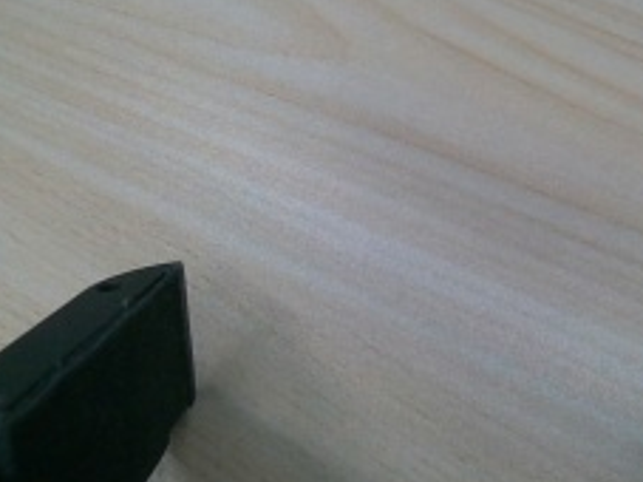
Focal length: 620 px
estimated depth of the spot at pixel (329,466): 9.4 cm
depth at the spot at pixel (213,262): 11.3 cm
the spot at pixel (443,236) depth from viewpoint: 10.9 cm
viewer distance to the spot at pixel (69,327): 6.8 cm
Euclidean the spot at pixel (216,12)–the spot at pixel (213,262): 6.1 cm
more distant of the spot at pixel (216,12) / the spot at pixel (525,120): The spot at pixel (216,12)
